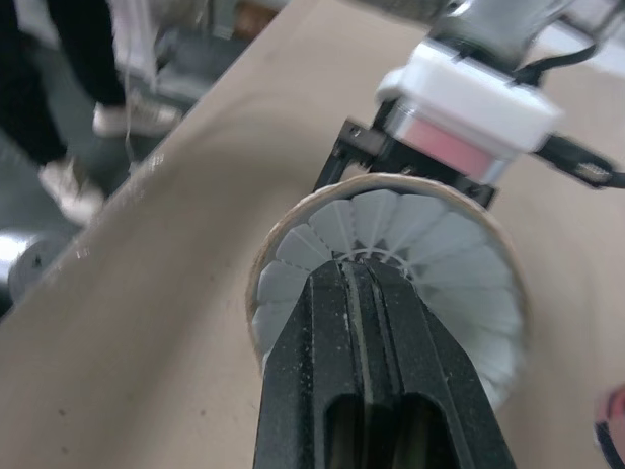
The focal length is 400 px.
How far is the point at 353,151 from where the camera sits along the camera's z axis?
6.71 inches

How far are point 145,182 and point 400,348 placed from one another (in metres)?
0.232

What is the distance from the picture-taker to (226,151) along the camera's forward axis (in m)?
0.280

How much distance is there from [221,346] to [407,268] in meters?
0.129

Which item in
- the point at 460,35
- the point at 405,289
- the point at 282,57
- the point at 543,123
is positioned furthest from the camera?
the point at 282,57

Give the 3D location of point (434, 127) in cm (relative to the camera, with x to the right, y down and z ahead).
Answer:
(3.4, -3.0, 11.1)

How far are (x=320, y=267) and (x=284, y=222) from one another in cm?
2.0

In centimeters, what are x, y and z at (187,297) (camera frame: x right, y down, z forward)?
(-6.7, 3.4, 21.4)

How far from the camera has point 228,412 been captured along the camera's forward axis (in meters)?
0.185

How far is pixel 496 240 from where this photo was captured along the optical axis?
99 mm

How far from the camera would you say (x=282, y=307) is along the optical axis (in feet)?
0.336

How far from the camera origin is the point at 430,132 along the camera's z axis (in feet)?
0.365

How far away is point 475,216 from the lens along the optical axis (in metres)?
0.100

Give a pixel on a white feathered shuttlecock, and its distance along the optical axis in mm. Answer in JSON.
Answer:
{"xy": [440, 246], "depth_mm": 103}

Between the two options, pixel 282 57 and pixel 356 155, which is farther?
pixel 282 57

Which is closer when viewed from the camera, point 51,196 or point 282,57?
point 282,57

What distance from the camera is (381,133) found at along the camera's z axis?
6.62 inches

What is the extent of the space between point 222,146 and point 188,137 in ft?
0.081
